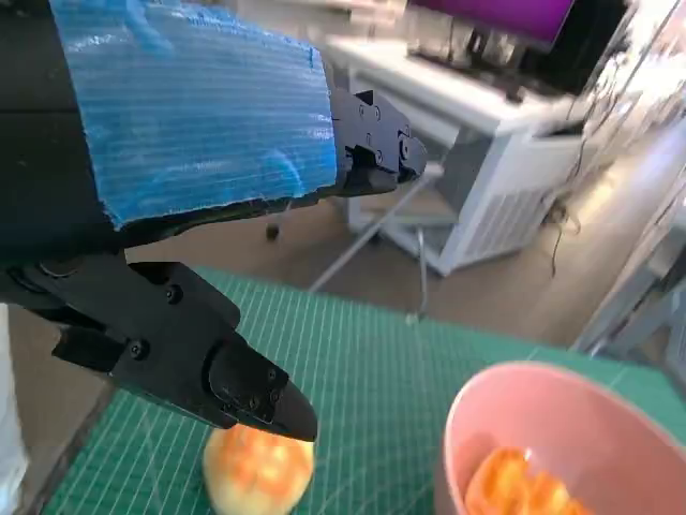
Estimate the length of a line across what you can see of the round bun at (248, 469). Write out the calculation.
True size ≈ 7.2 cm
Edge pixels: (203, 469), (313, 469)
Apparent size = 313 - 203 = 110 px
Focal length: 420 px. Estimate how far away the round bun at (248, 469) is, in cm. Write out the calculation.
Depth = focal length · true size / apparent size = 420 · 7.2 / 110 = 27.5 cm
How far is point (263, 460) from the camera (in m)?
0.264
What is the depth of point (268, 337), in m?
0.418
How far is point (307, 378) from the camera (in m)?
0.390
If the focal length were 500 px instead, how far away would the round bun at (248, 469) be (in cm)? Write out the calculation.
Depth = focal length · true size / apparent size = 500 · 7.2 / 110 = 32.7 cm
